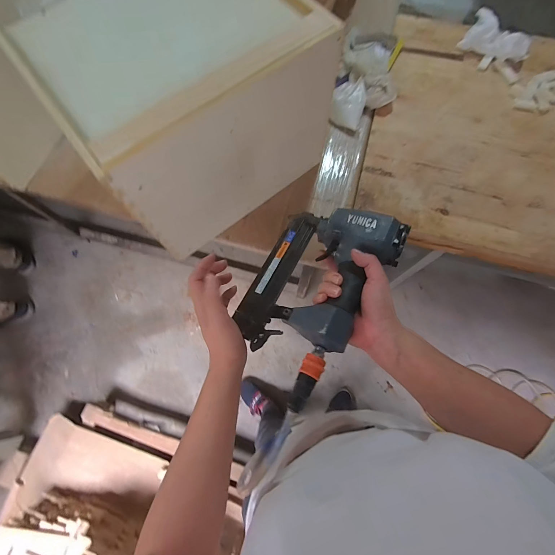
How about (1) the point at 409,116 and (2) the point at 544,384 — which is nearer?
(1) the point at 409,116

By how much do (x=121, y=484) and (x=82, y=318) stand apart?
0.74 m

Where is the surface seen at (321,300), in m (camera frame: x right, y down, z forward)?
(0.053, 0.028, 0.342)

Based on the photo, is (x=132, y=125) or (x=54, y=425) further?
(x=54, y=425)

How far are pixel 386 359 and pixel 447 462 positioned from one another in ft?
0.36

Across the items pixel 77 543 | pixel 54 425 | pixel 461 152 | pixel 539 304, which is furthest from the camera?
pixel 539 304

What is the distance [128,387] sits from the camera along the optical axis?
1243 mm

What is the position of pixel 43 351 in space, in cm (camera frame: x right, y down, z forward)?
(-106.8, 33.9, 128.1)

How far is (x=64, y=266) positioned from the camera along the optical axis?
142.1 centimetres

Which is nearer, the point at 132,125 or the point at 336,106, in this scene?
the point at 132,125

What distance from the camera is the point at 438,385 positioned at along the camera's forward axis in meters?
0.30

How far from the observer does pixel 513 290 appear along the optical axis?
1230 mm

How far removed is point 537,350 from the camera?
1268mm

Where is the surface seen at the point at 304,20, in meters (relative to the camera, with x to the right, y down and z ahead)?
(0.039, -0.363, 0.397)

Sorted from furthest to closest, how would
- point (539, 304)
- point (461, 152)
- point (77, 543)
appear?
point (539, 304) > point (77, 543) > point (461, 152)

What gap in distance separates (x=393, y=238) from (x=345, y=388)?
1.05 m

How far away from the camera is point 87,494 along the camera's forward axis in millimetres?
996

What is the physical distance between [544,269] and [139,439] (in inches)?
54.35

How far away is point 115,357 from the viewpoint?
1296 mm

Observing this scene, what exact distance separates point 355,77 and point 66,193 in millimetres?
735

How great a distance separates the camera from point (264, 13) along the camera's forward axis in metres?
0.38

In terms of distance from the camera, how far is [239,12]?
0.37 m

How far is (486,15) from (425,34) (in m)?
0.14
